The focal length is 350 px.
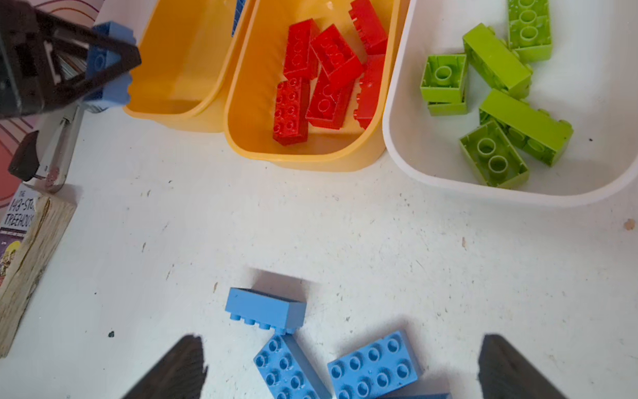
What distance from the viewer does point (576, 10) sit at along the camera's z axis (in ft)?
0.897

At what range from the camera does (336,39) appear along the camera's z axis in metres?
0.331

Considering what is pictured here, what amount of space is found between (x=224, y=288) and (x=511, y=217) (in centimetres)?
27.5

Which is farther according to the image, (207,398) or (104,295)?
(104,295)

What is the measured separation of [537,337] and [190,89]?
45.8 centimetres

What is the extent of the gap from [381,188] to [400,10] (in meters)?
0.149

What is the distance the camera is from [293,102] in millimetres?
360

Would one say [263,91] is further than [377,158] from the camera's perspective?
Yes

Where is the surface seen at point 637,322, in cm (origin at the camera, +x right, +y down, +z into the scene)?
(20.5, 7.3, 22.2)

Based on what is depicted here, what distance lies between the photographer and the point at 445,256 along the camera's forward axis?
28.2 centimetres

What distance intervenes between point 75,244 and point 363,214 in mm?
403

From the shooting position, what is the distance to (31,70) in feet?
0.734

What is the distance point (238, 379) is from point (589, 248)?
30.4 cm

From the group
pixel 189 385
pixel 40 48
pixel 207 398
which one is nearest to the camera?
pixel 189 385

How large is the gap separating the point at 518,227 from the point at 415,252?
81mm

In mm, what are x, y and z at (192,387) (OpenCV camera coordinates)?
(-31, 43, 94)

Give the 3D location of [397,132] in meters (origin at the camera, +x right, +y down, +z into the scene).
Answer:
(0.062, -0.051, 0.267)

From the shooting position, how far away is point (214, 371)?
35.1cm

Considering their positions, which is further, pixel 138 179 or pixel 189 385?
pixel 138 179

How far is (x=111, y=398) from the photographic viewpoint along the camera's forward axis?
0.397 metres

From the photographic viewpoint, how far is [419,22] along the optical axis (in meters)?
0.282

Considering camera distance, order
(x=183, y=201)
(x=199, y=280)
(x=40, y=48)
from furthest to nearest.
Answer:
(x=183, y=201) → (x=199, y=280) → (x=40, y=48)

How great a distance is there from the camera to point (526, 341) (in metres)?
0.247
